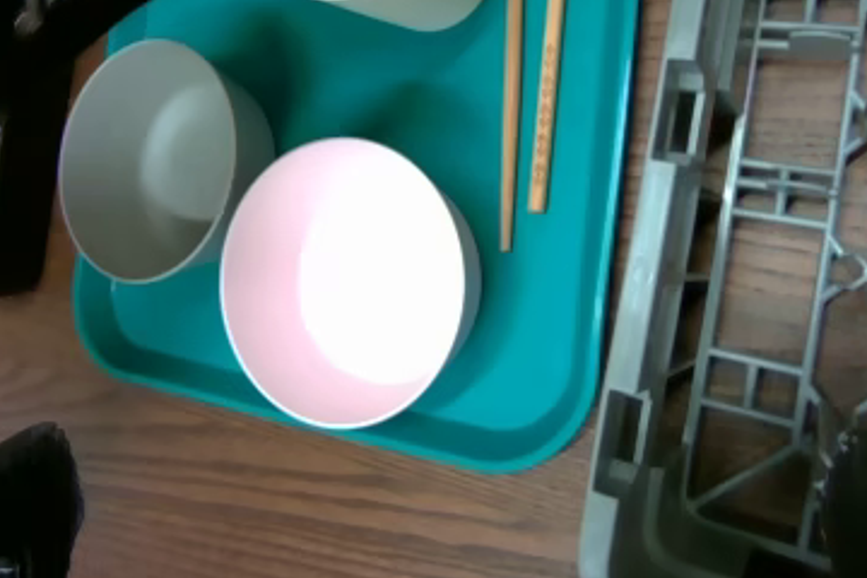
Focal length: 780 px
Tell me the sideways distance I'd have to cover to line up with the teal tray at (345, 75). [m] Return JSON. Use signs: + is left. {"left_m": 0.053}
I'd like the distance from the camera to the teal tray at (345, 75). [m] Return JSON. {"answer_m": 0.390}
